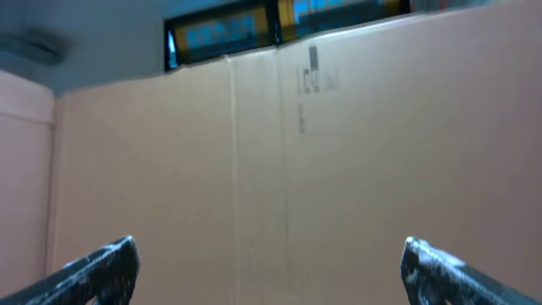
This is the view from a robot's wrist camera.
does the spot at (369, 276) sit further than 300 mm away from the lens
yes
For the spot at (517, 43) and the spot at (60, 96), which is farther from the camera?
the spot at (60, 96)
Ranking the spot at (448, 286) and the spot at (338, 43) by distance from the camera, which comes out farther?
the spot at (338, 43)
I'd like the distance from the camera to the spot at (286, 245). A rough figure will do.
682 mm
